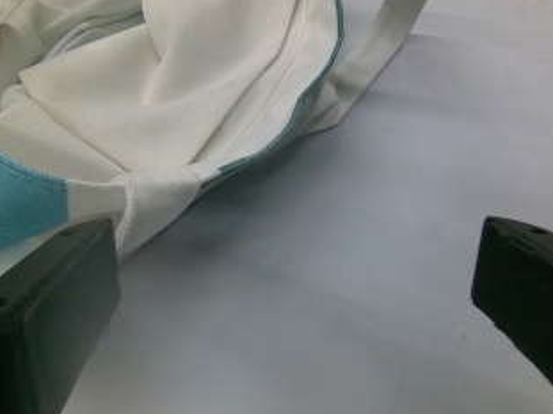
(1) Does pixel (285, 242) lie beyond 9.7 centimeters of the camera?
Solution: Yes.
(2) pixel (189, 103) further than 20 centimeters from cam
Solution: No.
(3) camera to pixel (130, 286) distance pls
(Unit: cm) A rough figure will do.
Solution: 17 centimeters.
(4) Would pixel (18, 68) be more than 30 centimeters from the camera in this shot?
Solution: No.
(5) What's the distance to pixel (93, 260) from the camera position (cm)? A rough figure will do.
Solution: 8 centimeters.
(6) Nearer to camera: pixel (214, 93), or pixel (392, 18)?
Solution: Pixel (214, 93).
